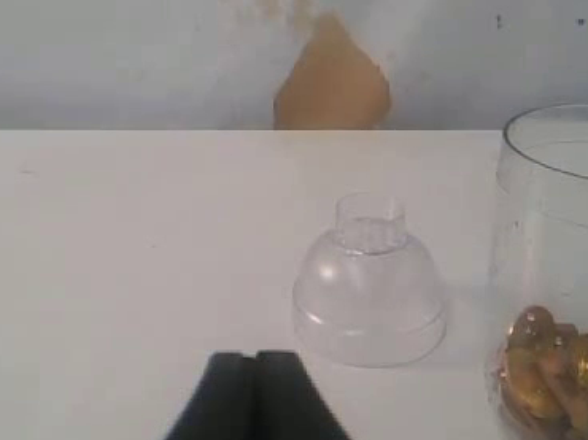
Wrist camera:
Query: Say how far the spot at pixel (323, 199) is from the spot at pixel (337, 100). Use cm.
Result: 13.6
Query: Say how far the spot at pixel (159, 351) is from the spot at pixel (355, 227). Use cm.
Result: 11.1
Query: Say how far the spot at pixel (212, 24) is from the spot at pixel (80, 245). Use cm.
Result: 21.5
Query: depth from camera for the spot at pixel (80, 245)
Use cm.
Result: 45.2
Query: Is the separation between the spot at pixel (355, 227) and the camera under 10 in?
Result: No
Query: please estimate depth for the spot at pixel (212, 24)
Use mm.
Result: 579
